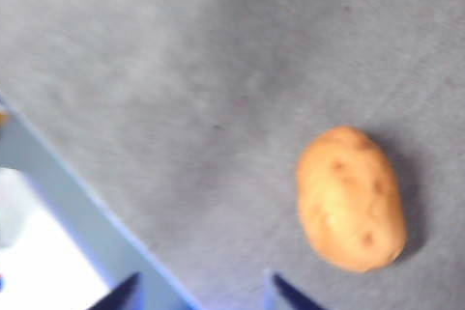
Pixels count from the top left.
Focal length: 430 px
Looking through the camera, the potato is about 26.3 centimetres away.
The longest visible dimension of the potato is 9.4 centimetres.
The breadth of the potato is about 6.2 centimetres.
